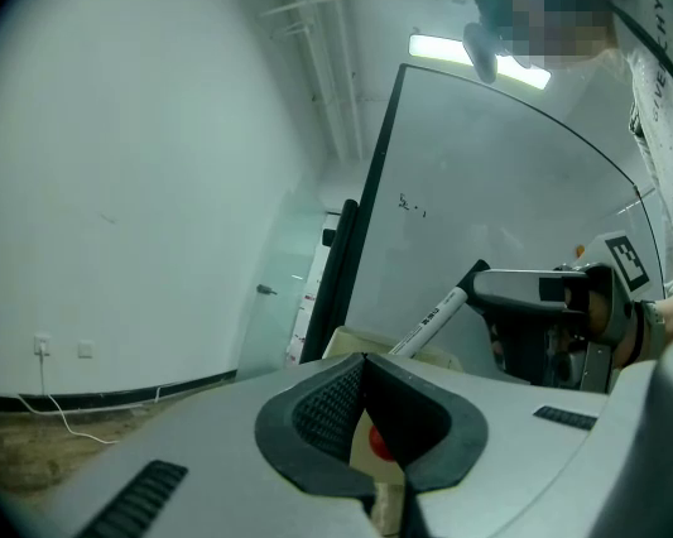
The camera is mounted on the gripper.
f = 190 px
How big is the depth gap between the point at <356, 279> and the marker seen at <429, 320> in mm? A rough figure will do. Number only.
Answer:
102
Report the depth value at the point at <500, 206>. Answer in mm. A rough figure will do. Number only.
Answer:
243
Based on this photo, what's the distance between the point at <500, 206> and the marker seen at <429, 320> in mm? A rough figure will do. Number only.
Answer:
269
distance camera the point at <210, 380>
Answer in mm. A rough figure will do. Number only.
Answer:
1614
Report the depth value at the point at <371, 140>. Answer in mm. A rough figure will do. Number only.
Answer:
2535
